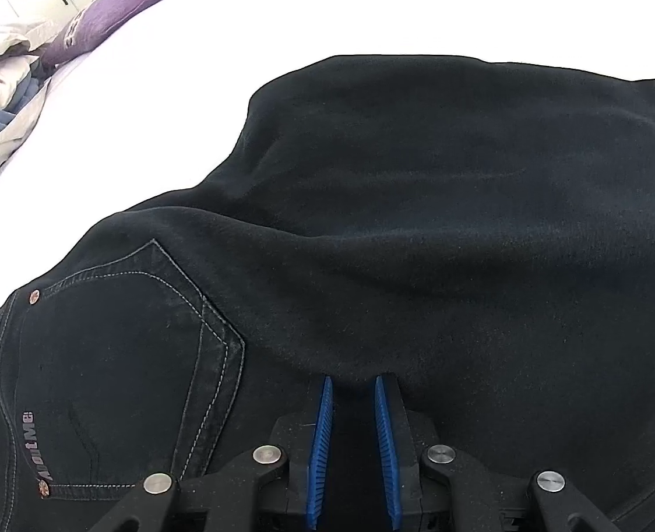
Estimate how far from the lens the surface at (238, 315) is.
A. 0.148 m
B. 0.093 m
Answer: A.
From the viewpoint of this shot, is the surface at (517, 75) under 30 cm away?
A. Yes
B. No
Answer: A.
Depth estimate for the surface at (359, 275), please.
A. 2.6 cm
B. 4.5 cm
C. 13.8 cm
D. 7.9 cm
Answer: C.
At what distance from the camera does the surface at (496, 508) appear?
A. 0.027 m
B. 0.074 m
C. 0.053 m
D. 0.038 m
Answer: C.
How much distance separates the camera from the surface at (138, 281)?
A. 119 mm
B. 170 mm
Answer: B.
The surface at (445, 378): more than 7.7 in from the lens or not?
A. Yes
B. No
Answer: B.
